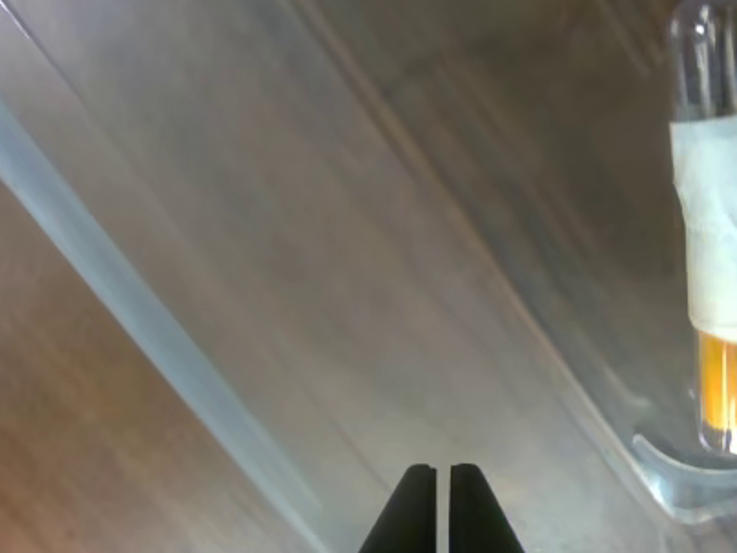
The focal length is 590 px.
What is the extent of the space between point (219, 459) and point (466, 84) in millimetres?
169

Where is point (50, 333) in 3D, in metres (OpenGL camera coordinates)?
(-0.123, -0.022, -0.245)

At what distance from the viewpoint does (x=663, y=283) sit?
6.14 inches

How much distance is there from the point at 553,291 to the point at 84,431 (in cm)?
20.3

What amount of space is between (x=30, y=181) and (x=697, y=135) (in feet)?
0.707

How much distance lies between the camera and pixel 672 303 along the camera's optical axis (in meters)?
0.157

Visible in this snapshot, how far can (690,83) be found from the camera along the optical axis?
5.42 inches

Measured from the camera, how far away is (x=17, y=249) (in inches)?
9.23

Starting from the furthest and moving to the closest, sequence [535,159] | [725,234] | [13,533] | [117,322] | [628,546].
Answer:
[13,533] > [117,322] > [628,546] > [535,159] > [725,234]

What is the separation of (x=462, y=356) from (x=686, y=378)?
6.7 cm

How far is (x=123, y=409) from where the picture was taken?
0.246 m

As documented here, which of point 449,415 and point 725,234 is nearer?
point 725,234

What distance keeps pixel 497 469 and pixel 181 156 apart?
14.5 cm

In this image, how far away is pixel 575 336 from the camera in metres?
0.170

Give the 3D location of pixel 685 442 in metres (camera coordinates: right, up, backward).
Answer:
(0.096, -0.051, -0.170)

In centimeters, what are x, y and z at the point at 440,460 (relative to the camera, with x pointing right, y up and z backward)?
(2.5, -6.4, -20.2)

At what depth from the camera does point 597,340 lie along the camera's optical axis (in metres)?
0.168

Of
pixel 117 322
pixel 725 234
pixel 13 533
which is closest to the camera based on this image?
pixel 725 234

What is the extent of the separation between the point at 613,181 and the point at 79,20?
0.167 metres

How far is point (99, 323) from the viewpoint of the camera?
23.4 cm

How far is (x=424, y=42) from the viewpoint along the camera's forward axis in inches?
6.19

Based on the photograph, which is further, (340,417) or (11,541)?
(11,541)

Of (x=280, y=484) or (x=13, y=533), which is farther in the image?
(x=13, y=533)
